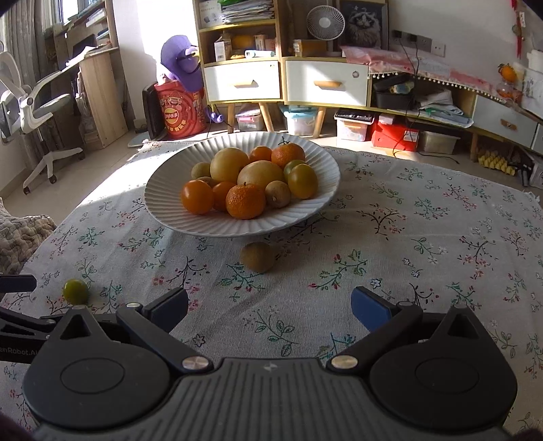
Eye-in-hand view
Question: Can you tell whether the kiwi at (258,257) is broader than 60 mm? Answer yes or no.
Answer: No.

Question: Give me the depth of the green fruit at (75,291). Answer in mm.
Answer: Roughly 174 mm.

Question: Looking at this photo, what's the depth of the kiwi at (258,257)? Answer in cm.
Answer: Approximately 20 cm.

